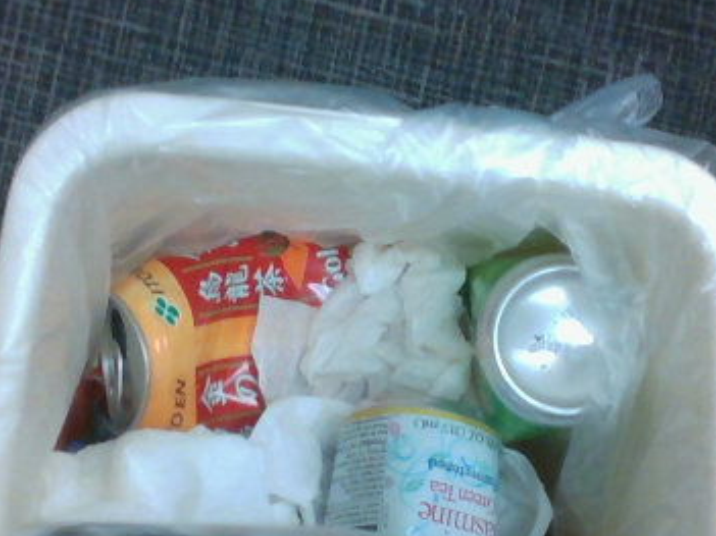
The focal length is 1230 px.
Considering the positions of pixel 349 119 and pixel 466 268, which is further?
pixel 466 268

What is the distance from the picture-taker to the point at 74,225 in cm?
34.9

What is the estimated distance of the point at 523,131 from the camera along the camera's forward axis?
365mm

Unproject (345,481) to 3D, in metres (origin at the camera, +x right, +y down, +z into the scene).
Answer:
(-0.004, 0.071, 0.409)

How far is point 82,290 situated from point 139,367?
0.05m

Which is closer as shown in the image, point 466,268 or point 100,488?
point 100,488

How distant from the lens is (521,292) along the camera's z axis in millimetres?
417

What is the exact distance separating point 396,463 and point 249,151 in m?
0.12

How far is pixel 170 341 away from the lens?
0.43 meters

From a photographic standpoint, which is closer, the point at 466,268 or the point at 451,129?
the point at 451,129

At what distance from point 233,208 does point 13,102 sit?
16.6 centimetres

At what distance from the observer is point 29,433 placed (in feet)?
1.14

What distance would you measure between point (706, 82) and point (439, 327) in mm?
206

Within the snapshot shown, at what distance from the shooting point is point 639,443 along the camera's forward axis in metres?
0.41

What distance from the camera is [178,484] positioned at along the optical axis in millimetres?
386

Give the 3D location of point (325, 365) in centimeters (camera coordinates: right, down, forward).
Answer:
(-1.2, 3.5, 44.4)

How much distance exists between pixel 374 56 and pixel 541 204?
0.630 feet

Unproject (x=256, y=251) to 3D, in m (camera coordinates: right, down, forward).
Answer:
(-0.037, -0.006, 0.453)

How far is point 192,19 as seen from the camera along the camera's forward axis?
0.54 meters

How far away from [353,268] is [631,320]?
104 millimetres

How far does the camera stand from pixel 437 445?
1.324ft
